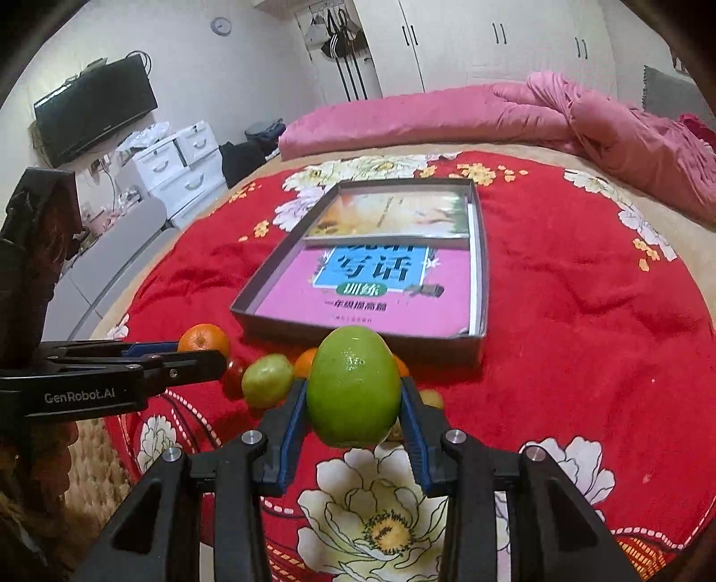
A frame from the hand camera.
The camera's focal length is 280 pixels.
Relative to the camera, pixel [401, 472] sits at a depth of 15.1 centimetres.
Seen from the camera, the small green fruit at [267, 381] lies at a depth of 19.6 centimetres.
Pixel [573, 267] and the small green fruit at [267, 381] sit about 30.8 centimetres from each other.
